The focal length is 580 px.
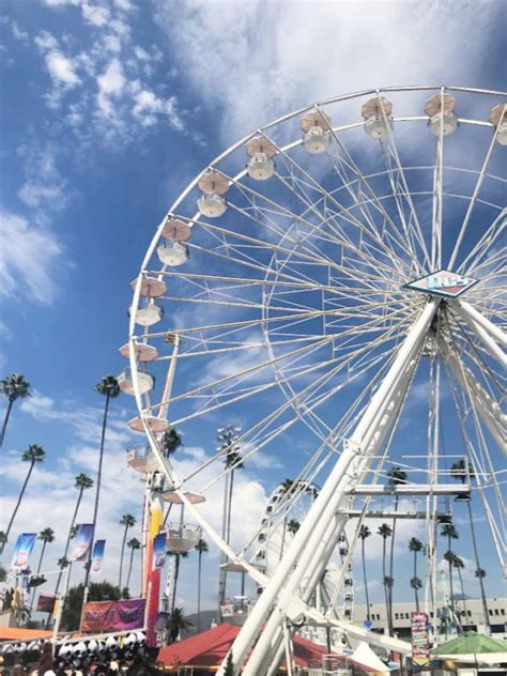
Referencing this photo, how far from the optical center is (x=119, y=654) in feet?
59.5

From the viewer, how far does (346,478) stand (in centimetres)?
1421

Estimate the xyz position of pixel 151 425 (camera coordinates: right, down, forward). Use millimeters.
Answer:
(-3159, 2696, 17984)

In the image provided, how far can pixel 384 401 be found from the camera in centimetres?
1558

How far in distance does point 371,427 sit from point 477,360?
5346mm

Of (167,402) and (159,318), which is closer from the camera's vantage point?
(167,402)

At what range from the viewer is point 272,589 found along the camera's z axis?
1252 centimetres

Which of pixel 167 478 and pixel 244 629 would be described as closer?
pixel 244 629

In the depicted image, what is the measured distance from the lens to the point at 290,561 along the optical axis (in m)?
12.8

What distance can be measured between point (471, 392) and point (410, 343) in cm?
292

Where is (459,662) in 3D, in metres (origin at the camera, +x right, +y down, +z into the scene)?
(5.88, 9.27, 16.61)

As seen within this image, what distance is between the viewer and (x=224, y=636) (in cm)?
2183

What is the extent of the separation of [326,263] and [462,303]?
434cm

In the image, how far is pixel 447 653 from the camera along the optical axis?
16.1 m

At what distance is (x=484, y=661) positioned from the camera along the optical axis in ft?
50.5

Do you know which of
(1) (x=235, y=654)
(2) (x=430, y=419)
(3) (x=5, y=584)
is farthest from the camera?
(3) (x=5, y=584)

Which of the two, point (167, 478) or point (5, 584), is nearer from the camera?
point (167, 478)

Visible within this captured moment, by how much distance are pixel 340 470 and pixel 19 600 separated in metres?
20.9

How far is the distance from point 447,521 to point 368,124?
1343 cm

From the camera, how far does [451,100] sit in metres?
20.3

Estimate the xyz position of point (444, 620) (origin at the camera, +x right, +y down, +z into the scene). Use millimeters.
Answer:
(8193, 12141, 24953)

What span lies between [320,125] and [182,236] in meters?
6.26

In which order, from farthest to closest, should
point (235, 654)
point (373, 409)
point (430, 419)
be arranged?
point (430, 419) → point (373, 409) → point (235, 654)
